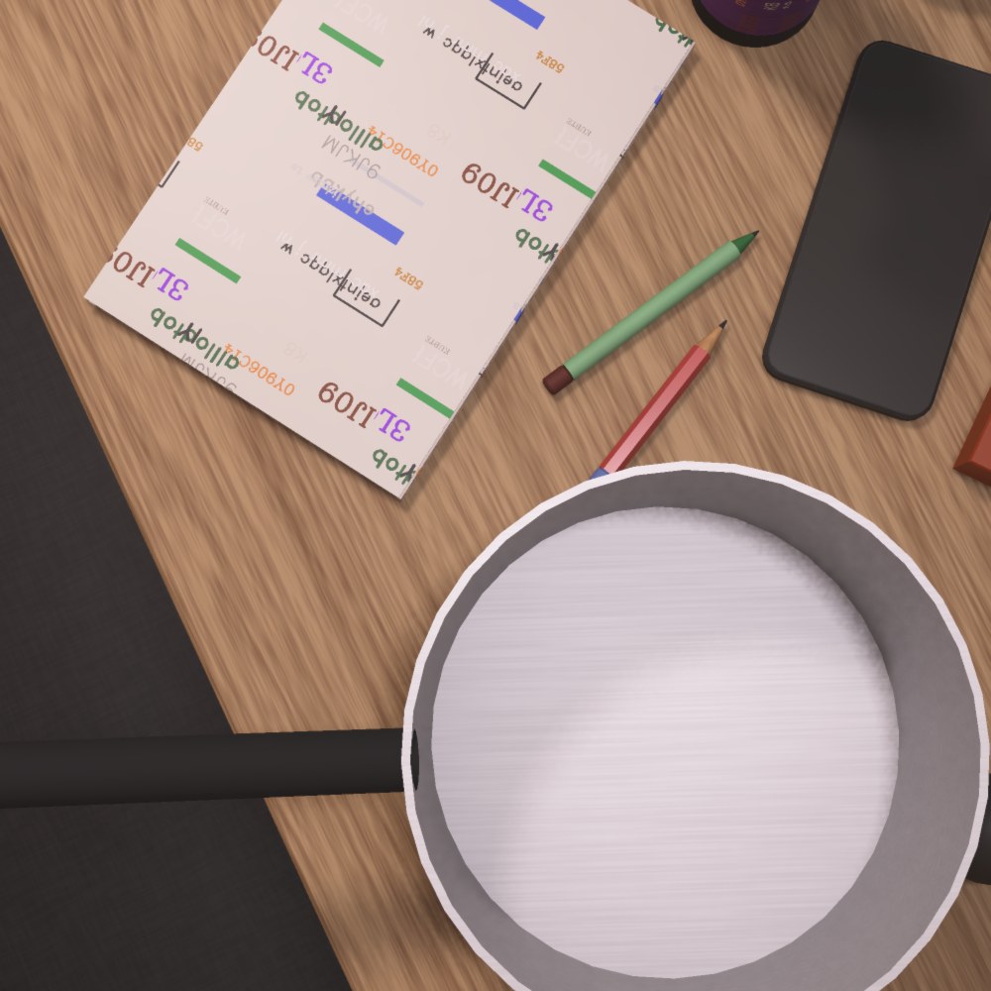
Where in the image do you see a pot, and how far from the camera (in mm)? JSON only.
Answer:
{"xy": [649, 744], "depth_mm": 717}

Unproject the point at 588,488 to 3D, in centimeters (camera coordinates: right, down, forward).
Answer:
(3.2, -0.3, 61.5)

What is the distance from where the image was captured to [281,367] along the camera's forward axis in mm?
725

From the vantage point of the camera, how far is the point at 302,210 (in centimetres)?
73.1

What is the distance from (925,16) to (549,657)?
0.311 m

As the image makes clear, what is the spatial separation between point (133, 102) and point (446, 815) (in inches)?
12.69

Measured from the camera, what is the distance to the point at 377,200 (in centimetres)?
73.1

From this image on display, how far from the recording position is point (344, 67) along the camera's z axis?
73.7 centimetres

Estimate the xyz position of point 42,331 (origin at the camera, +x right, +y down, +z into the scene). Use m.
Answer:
(-0.377, -0.136, 1.483)

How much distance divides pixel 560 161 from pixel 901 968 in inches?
13.50

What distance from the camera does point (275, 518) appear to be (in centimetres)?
73.0

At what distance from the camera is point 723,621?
72.1 cm

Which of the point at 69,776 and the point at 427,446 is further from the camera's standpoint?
the point at 427,446

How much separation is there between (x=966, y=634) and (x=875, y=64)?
0.780ft

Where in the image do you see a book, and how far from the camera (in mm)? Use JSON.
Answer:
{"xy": [385, 206], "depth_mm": 731}

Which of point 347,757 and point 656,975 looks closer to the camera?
point 347,757

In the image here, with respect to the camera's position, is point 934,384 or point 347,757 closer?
point 347,757

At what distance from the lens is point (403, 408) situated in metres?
0.723

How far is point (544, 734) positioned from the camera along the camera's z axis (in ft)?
2.352
